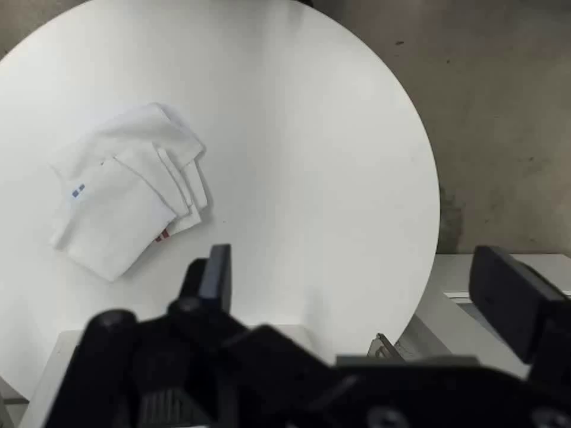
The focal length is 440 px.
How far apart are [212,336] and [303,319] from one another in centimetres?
78.4

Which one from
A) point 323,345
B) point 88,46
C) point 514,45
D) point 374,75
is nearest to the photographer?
point 88,46

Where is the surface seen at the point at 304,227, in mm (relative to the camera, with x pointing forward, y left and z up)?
(803, -34, -25)

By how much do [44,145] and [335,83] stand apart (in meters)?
0.484

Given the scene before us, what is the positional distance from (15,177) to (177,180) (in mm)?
260

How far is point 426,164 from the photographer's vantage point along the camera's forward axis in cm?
81.1

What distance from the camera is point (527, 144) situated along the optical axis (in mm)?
1474

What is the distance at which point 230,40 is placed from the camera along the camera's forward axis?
687 millimetres

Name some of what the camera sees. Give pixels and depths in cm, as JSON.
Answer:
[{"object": "round table", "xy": [331, 148], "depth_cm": 76.7}, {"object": "towels", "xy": [116, 220], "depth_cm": 69.5}]

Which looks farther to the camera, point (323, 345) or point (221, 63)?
point (323, 345)

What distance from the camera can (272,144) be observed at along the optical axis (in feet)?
2.446

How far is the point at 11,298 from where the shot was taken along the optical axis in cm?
74.5

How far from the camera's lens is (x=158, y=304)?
2.623ft

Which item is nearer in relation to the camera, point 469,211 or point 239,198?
point 239,198

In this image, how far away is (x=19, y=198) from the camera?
2.296 ft

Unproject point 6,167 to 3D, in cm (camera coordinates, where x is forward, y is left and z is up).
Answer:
(68.2, 44.7, 7.4)

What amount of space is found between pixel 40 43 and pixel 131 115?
16.2 centimetres

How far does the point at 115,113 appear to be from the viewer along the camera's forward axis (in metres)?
0.690
